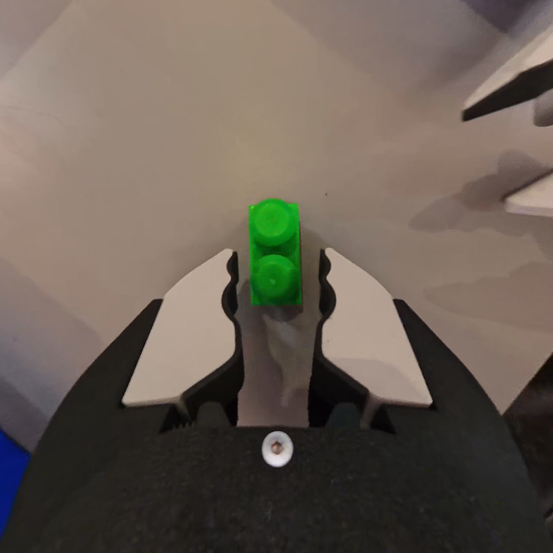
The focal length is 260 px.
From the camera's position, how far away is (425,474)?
0.046 metres

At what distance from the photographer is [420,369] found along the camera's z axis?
0.221 feet

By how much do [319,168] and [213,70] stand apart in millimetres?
105

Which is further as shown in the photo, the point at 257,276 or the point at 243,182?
the point at 243,182

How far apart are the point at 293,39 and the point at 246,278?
17.5cm

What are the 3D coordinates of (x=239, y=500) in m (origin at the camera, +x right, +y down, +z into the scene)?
(-0.006, 0.037, 0.044)

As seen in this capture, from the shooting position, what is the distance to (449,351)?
0.237 feet

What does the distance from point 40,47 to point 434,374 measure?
31.2 cm

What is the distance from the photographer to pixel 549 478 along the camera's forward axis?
212 mm

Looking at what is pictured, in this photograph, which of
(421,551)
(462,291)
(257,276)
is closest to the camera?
(421,551)

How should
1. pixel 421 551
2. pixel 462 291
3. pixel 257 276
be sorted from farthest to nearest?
1. pixel 462 291
2. pixel 257 276
3. pixel 421 551

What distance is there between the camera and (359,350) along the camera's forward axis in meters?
0.073

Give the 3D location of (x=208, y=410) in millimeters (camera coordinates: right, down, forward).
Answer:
(-15, 30, 59)

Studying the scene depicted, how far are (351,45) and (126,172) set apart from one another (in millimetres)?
185

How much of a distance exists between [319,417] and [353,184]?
160 mm

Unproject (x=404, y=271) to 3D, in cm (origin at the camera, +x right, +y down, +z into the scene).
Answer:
(8.8, -0.4, 17.4)

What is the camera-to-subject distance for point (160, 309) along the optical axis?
0.089 m

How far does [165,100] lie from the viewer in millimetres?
183

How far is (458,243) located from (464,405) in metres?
0.149

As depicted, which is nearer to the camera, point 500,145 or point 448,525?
point 448,525

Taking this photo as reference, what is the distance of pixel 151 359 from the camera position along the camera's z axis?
7.2 cm

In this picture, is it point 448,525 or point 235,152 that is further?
point 235,152

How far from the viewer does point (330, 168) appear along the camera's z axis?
6.98 inches
